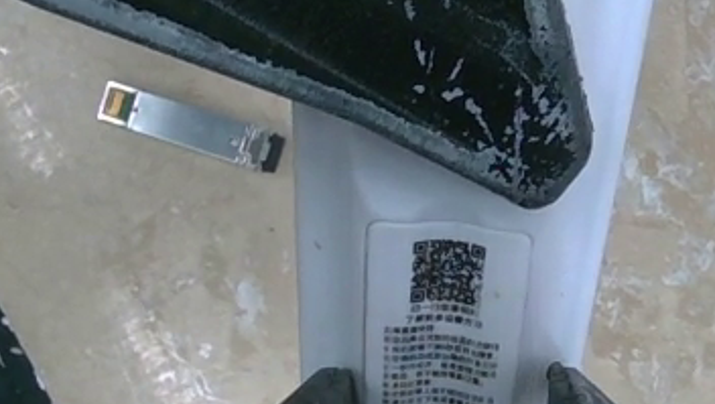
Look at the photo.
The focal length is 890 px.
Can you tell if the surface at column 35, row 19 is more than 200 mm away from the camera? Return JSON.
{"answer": true}

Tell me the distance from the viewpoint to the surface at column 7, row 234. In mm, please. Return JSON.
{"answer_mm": 299}

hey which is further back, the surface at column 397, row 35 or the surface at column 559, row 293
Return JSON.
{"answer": "surface at column 559, row 293"}

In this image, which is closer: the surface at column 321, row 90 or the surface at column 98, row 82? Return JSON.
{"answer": "surface at column 321, row 90"}

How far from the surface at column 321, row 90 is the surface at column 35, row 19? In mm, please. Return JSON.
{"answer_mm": 218}

